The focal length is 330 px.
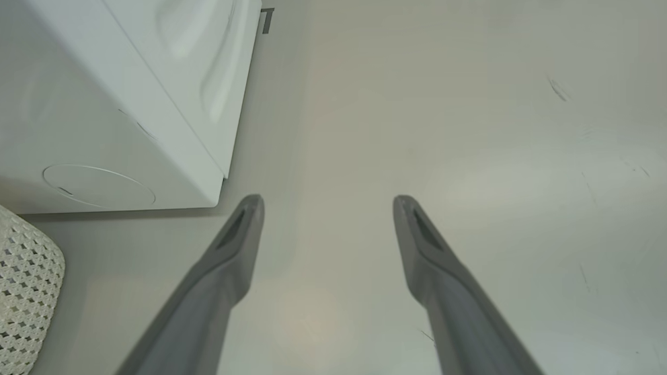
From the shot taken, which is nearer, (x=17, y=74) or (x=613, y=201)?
(x=17, y=74)

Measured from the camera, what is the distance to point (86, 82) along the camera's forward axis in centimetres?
22.5

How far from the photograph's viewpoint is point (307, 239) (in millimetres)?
397

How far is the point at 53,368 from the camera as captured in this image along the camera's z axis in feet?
1.09

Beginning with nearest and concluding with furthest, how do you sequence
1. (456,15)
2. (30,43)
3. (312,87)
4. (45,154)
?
(30,43)
(45,154)
(312,87)
(456,15)

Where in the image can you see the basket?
(13, 283)

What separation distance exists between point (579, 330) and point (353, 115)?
1.222 ft

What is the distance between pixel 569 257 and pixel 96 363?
52.5 centimetres

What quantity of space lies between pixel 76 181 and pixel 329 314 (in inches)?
12.02

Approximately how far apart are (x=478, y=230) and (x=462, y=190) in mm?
55

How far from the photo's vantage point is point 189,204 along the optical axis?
0.39 m

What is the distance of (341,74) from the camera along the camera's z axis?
22.03 inches

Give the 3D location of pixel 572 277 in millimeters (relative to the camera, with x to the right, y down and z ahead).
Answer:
(247, 93, 349)

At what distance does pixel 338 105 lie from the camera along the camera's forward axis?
1.700ft

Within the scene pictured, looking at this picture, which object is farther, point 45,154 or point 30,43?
point 45,154

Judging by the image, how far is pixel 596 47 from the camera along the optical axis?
540mm

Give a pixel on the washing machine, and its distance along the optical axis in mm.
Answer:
(87, 68), 216 mm

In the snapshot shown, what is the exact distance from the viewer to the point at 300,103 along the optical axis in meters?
0.53

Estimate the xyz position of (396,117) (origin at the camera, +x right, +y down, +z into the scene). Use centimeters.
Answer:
(9.0, -10.2, 49.4)
